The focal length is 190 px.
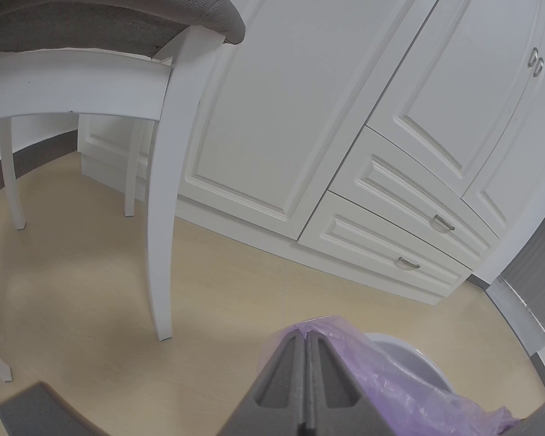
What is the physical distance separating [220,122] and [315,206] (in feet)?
1.034

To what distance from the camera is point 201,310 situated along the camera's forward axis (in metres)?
0.368

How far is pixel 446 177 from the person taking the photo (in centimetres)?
40.4

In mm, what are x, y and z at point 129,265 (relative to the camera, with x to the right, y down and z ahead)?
(-324, 98, 381)

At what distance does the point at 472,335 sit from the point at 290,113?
1317 millimetres

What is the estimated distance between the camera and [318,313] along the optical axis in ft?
1.524

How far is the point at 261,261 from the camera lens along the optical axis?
1.852 ft

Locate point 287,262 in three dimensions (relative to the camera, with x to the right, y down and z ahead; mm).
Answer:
(45, 140, 601)

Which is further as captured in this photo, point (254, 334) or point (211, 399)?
point (254, 334)

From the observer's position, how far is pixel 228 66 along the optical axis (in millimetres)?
368

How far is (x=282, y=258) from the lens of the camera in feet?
1.997

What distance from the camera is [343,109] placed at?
38.1 centimetres

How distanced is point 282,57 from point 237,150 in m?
0.231

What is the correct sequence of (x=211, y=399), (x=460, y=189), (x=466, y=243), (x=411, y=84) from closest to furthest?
(x=211, y=399) → (x=411, y=84) → (x=460, y=189) → (x=466, y=243)

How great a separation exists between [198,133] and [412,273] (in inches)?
32.01

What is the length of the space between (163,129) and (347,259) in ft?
1.906

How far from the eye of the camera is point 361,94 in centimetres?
36.0

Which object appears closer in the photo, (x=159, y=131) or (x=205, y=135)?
(x=159, y=131)

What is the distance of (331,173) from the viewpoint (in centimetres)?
45.5

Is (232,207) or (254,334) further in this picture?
(232,207)

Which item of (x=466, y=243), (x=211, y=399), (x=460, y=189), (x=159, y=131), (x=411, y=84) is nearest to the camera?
(x=159, y=131)

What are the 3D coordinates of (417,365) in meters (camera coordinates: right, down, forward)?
(0.166, 0.175, 0.148)

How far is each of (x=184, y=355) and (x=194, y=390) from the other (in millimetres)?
64
